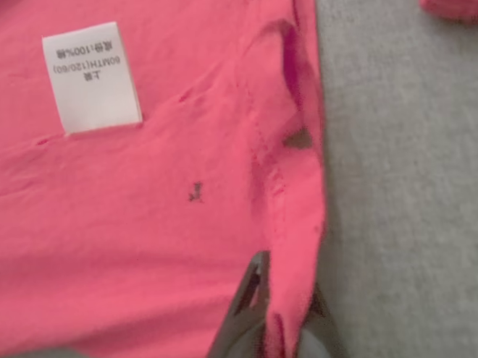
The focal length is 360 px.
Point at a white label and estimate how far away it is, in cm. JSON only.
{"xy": [86, 56], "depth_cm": 11.4}
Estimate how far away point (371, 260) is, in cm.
9.9
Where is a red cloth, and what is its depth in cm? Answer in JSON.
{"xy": [15, 239], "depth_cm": 11.9}
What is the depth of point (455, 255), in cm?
9.5
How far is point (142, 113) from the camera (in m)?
0.127
